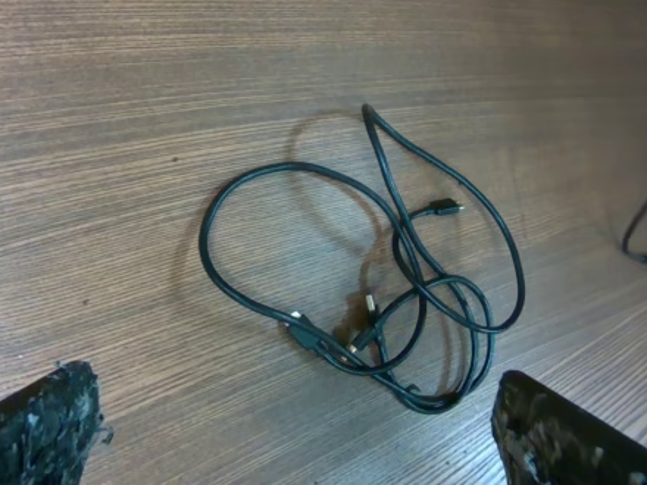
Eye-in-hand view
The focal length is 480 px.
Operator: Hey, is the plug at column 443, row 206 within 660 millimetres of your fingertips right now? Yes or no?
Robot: yes
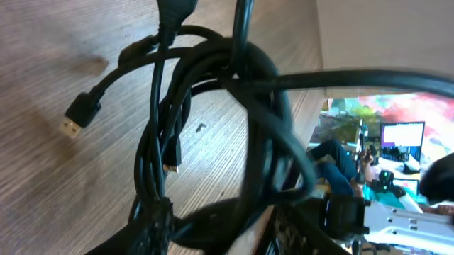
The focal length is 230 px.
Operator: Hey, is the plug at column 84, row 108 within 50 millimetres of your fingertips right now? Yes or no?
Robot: no
